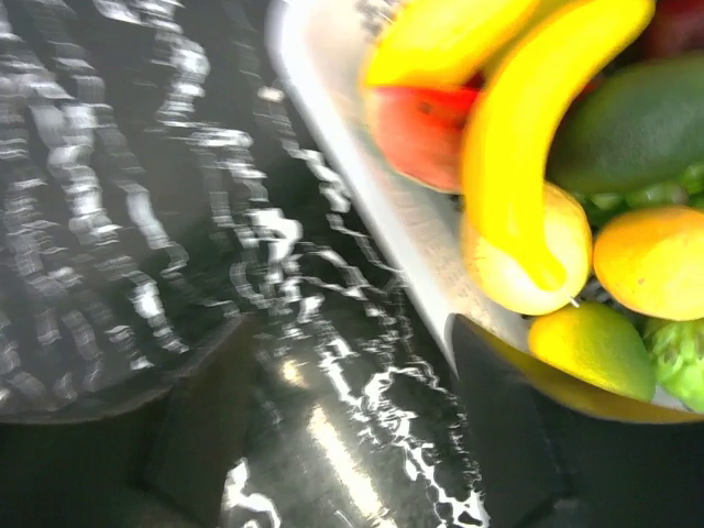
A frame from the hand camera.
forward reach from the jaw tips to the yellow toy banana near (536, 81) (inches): 4.3
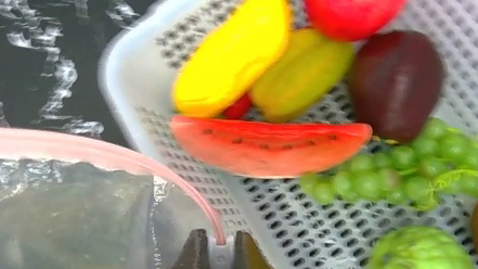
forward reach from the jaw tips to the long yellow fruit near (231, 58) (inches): 8.0
